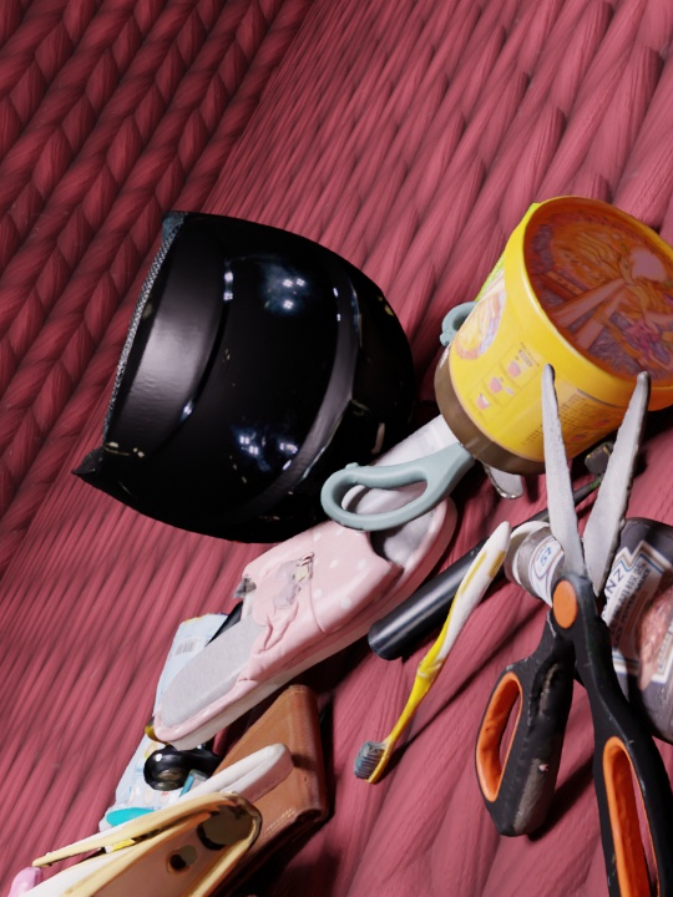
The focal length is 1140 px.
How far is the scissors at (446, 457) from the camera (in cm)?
71.8
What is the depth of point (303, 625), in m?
0.745
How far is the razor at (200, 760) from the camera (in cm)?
87.9
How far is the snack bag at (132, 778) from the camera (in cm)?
92.9
